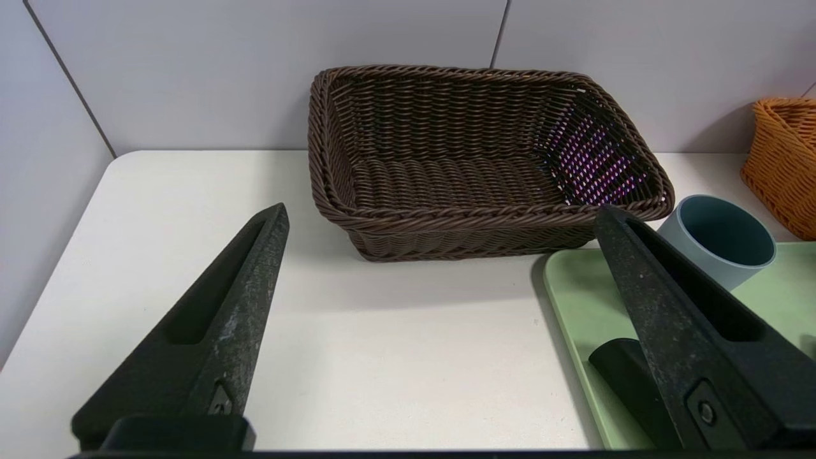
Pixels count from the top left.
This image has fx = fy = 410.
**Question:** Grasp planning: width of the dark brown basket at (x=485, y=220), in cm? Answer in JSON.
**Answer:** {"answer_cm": 19.0}

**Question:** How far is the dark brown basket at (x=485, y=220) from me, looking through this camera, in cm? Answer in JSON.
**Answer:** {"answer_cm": 29.7}

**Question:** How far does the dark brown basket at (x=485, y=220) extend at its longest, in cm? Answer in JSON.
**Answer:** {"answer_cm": 29.9}

